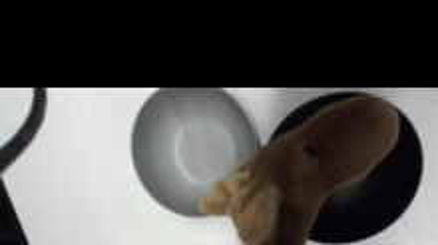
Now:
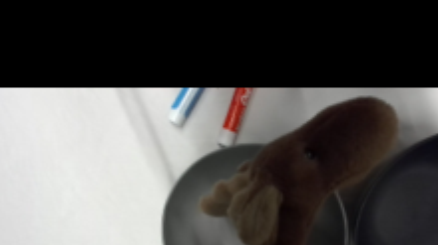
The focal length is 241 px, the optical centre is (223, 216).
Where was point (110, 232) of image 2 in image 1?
[101, 143]
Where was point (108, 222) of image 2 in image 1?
[100, 135]
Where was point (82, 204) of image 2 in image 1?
[83, 117]
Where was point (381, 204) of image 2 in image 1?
hidden
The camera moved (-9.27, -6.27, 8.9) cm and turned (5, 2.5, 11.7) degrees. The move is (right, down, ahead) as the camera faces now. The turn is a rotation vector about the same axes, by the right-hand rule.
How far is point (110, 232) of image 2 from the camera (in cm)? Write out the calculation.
In image 1: (101, 143)
Lens distortion: small
Without the rotation = (101, 143) rotated by (-5, -2.5, -11.7) degrees = (80, 191)
Disparity in y = 191 − 232 = -41 px
Pixels from centre = 191 − 216 = -25 px
Depth = (focal length × move down − pixels from centre × move ahead) ÷ disparity = (241 × (-6.27) − (-25) × 8.9) ÷ (-41) = (-1511.07 − (-222.5)) ÷ (-41) = -1288.57 ÷ (-41) = 31.4 cm
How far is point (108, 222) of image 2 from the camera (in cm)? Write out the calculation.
In image 1: (100, 135)
Lens distortion: small
Without the rotation = (100, 135) rotated by (-5, -2.5, -11.7) degrees = (77, 183)
Disparity in y = 183 − 222 = -39 px
Pixels from centre = 183 − 216 = -33 px
Depth = (focal length × move down − pixels from centre × move ahead) ÷ disparity = (241 × (-6.27) − (-33) × 8.9) ÷ (-39) = (-1511.07 − (-293.7)) ÷ (-39) = -1217.37 ÷ (-39) = 31.2 cm
